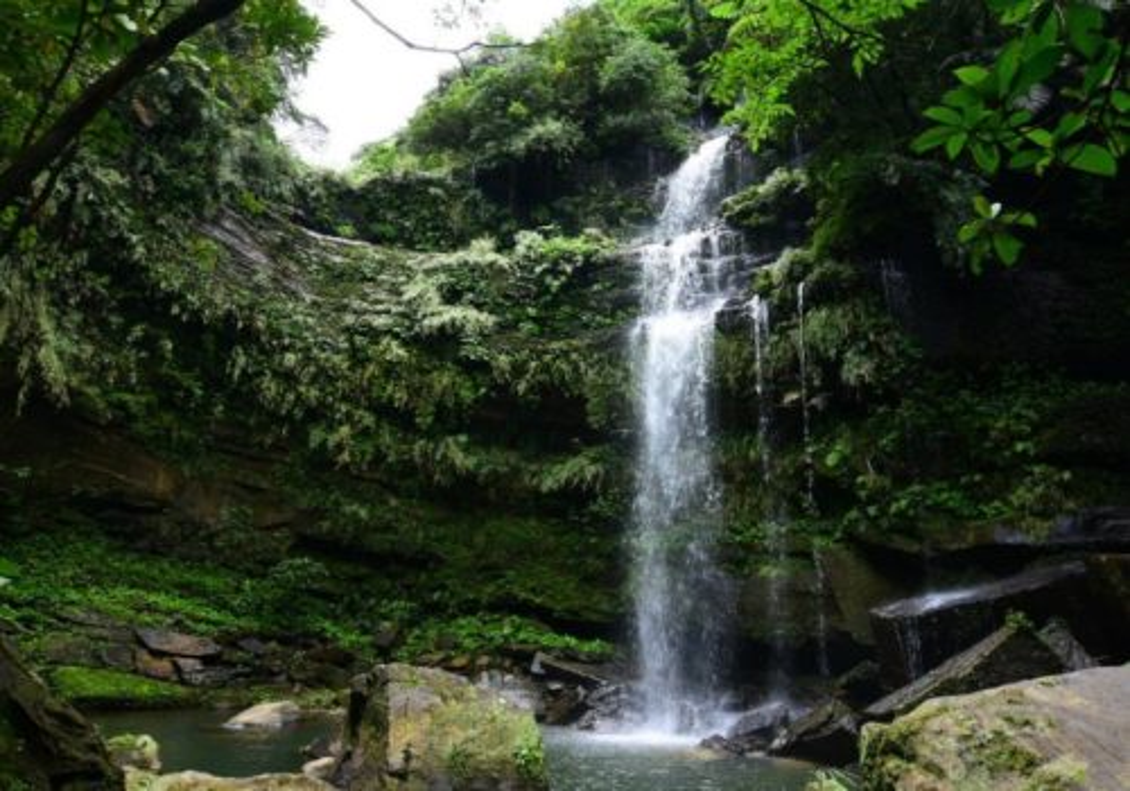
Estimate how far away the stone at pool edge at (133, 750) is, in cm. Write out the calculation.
Opposite edges: (106, 745), (160, 754)
Actual size ≈ 40.3 cm
Size in pixels = sqrt((160 - 106)^2 + (754 - 745)^2) = 55 px
Focal length ≈ 840 px
Distance = focal length * actual size / size in pixels = 840 * 40.3 / 55 = 615.5 cm
